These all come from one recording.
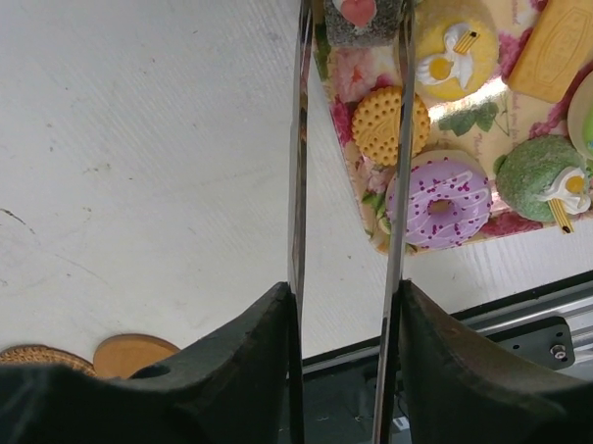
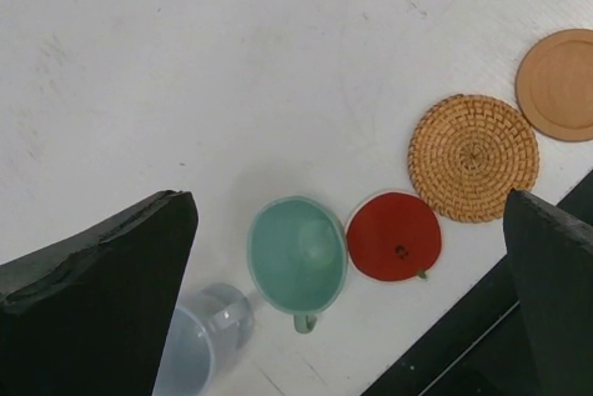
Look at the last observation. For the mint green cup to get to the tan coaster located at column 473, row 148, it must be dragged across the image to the right.
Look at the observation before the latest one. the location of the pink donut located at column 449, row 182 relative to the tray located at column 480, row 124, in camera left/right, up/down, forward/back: 0.9 inches left, 1.5 inches down and 0.5 inches back
